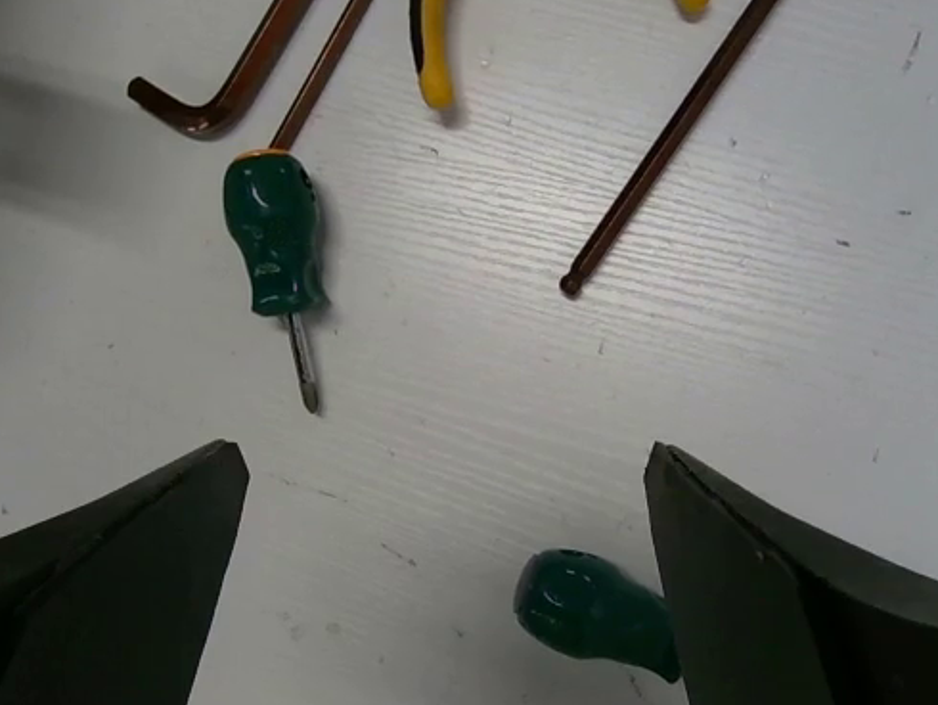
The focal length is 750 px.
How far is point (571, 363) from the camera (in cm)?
27.6
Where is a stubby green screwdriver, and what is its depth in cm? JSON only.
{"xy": [590, 614], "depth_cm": 24.3}
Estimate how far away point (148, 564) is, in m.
0.107
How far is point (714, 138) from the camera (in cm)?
26.7
